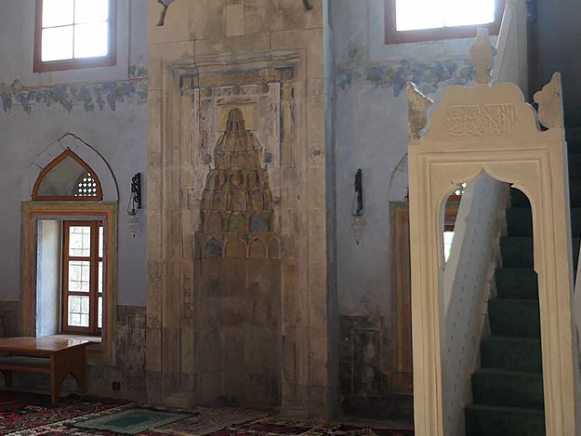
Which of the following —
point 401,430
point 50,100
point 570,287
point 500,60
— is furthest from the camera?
point 50,100

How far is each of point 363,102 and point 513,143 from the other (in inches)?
144

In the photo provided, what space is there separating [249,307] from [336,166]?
1520 mm

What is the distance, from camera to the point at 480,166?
16.8 feet

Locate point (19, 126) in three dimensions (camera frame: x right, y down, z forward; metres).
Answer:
(-2.63, -0.88, 9.89)

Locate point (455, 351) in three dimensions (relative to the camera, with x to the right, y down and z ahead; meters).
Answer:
(0.80, 0.65, 5.46)

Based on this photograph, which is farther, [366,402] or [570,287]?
[366,402]

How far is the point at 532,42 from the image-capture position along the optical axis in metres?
7.59

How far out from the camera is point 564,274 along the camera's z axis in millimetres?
4963

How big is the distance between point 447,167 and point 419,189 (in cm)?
17

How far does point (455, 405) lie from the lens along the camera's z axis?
541cm

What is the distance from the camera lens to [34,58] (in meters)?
9.91

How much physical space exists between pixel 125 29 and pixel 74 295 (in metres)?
2.61

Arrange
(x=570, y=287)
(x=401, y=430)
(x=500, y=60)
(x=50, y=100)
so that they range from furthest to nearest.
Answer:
(x=50, y=100) → (x=401, y=430) → (x=500, y=60) → (x=570, y=287)

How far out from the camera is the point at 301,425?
8.31 metres

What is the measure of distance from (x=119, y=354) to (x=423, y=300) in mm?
4810

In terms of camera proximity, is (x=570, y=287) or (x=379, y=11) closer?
(x=570, y=287)

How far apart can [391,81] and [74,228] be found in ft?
11.2

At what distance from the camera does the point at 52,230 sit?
9912 mm

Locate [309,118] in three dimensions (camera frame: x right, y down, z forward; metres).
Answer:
(0.15, -0.82, 8.62)

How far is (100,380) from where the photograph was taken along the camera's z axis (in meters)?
9.50

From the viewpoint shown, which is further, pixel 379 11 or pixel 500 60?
pixel 379 11

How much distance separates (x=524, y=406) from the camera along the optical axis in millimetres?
5616
